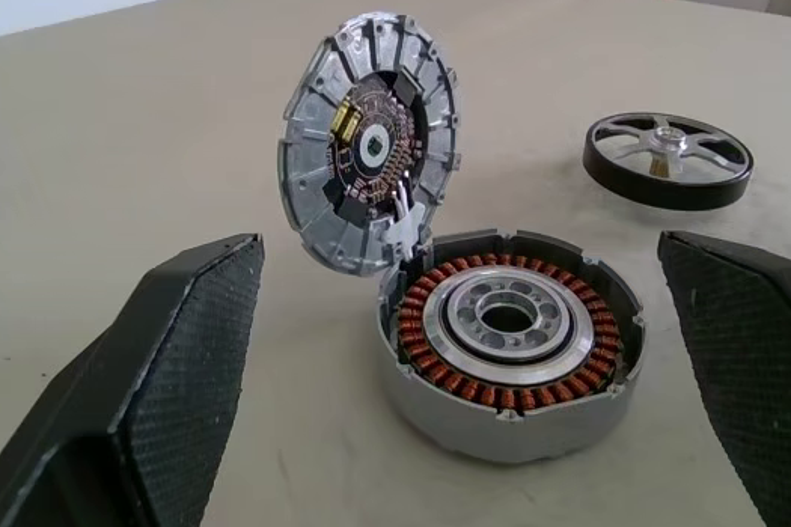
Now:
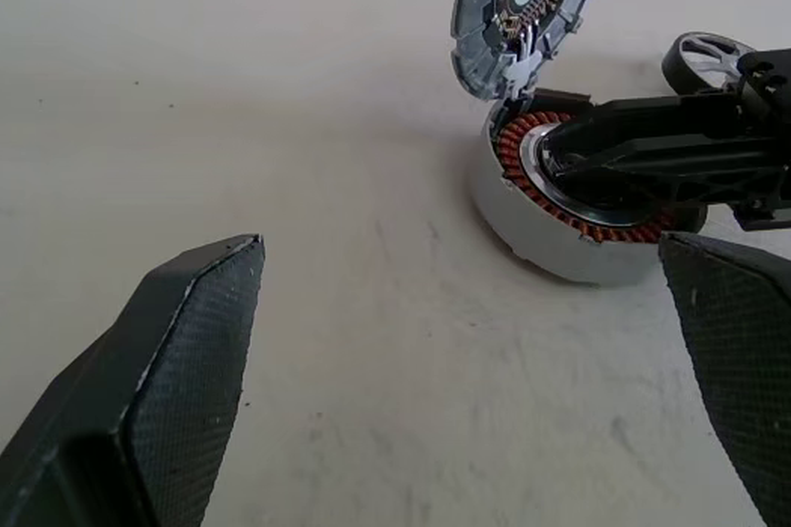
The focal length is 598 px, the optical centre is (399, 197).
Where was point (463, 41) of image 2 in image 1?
[307, 230]
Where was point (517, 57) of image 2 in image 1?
[394, 218]
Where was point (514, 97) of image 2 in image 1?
[408, 257]
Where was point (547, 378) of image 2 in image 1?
out of view
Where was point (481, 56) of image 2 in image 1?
[343, 235]
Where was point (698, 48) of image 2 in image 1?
[613, 133]
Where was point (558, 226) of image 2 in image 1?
[471, 408]
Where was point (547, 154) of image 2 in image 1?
[454, 315]
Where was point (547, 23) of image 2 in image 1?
[419, 171]
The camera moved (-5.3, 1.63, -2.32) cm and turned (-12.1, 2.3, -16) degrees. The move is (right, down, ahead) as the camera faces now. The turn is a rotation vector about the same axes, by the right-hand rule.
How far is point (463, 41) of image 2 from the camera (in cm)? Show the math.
In image 1: (307, 230)
Lens distortion: small
Corrected for the turn = (307, 230) rotated by (12.1, -2.3, 16) degrees = (293, 73)
Disparity in x = 293 - 463 = -170 px
Pixels from centre = 293 - 399 = -106 px
Depth = (focal length * move right - pixels from centre * move ahead) / disparity = (598 * (-5.3) - (-106) * (-2.32)) / (-170) = (-3169.4 - 245.92) / (-170) = -3415.32 / (-170) = 20.1 cm
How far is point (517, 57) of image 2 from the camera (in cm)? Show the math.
In image 1: (394, 218)
Lens distortion: small
Corrected for the turn = (394, 218) rotated by (12.1, -2.3, 16) degrees = (382, 87)
Disparity in x = 382 - 517 = -135 px
Pixels from centre = 382 - 399 = -17 px
Depth = (focal length * move right - pixels from centre * move ahead) / disparity = (598 * (-5.3) - (-17) * (-2.32)) / (-135) = (-3169.4 - 39.44) / (-135) = -3208.84 / (-135) = 23.8 cm
